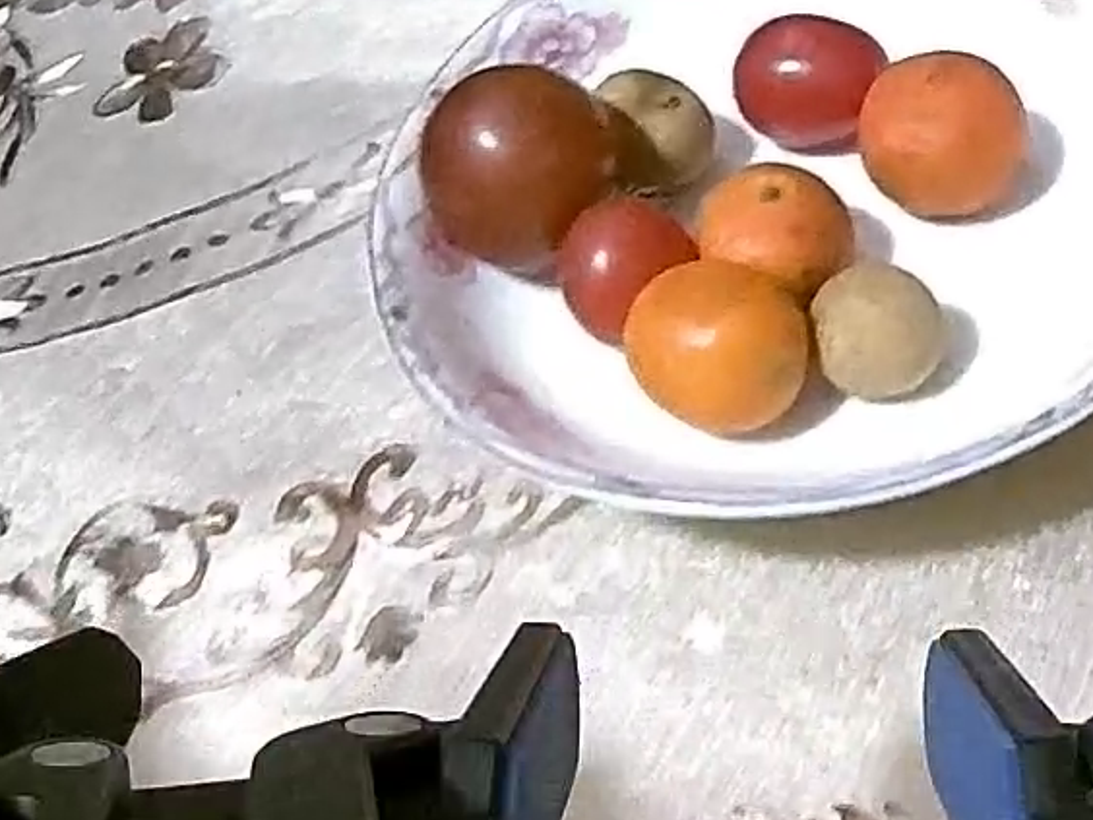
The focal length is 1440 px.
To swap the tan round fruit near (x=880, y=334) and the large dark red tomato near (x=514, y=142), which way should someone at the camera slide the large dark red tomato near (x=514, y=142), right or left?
right
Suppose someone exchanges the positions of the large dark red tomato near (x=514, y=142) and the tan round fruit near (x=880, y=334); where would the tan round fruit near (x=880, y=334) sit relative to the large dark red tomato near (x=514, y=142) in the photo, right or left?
left
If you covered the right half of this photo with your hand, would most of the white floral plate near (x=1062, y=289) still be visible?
no
